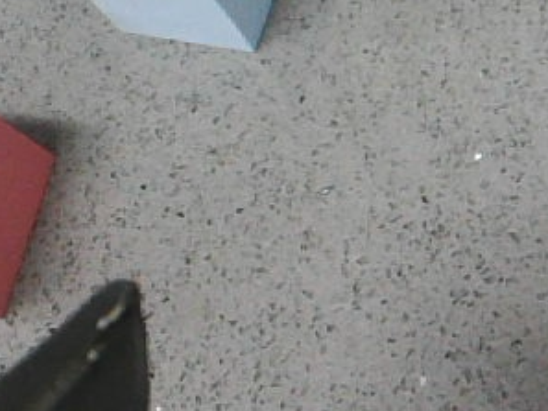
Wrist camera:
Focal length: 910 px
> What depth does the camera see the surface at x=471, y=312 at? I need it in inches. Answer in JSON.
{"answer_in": 11.4}
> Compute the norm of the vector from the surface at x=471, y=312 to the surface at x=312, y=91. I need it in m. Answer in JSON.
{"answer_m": 0.099}
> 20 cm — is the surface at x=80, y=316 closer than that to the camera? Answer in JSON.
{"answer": true}
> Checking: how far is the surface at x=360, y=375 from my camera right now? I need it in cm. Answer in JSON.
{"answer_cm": 29.5}
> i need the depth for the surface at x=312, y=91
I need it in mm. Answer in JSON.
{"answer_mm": 331}
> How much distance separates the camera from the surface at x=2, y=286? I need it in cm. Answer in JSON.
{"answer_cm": 33.7}
